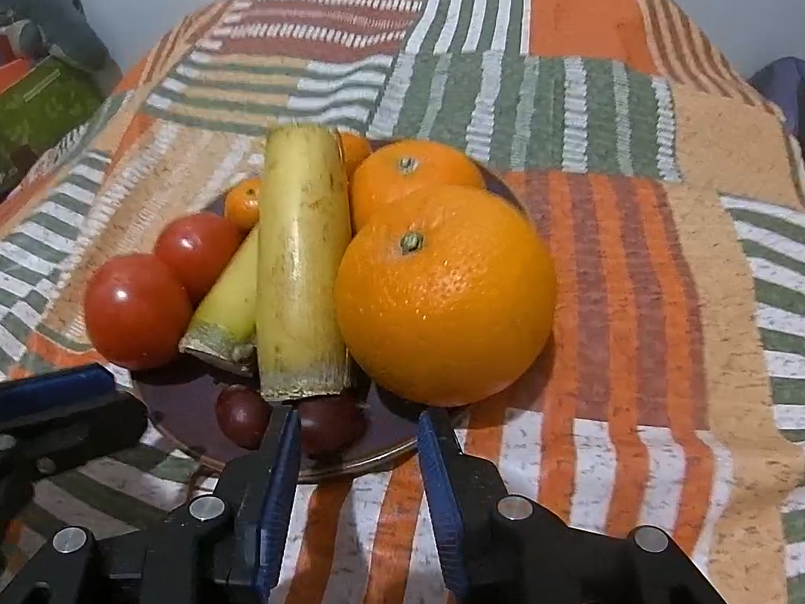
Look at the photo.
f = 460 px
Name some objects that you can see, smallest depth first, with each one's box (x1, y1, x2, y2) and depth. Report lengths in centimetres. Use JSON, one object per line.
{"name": "orange fruit", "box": [334, 186, 557, 407], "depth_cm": 11.3}
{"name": "dark red grape", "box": [296, 393, 367, 455], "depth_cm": 14.3}
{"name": "dark red grape", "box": [216, 385, 271, 450], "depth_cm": 15.4}
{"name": "sugarcane piece", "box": [256, 125, 351, 402], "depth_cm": 15.5}
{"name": "red tomato", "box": [84, 254, 193, 370], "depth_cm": 16.7}
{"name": "sugarcane piece", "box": [179, 227, 259, 376], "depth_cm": 17.0}
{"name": "orange fruit", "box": [351, 139, 485, 230], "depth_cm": 17.3}
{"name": "dark round plate", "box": [134, 165, 523, 482], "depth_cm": 18.1}
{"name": "red tomato", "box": [154, 212, 243, 304], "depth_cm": 19.5}
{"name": "orange fruit", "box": [224, 178, 261, 231], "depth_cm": 22.4}

